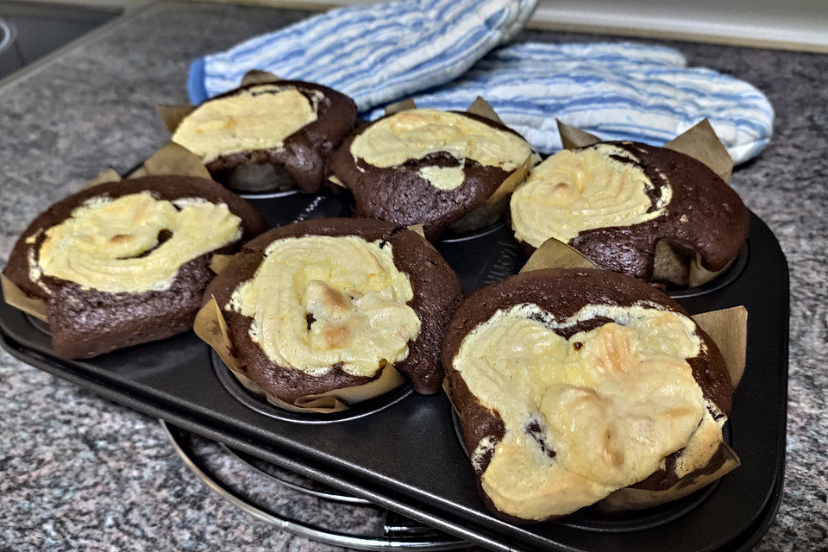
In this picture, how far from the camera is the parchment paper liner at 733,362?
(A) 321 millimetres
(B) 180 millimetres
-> A
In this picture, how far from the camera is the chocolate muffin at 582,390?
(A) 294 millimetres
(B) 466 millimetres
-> A
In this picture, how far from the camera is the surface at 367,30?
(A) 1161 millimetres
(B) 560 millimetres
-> B
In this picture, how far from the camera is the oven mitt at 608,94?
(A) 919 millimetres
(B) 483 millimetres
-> B
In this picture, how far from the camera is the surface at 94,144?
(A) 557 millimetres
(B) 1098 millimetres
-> A
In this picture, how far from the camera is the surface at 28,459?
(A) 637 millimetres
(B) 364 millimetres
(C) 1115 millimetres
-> B
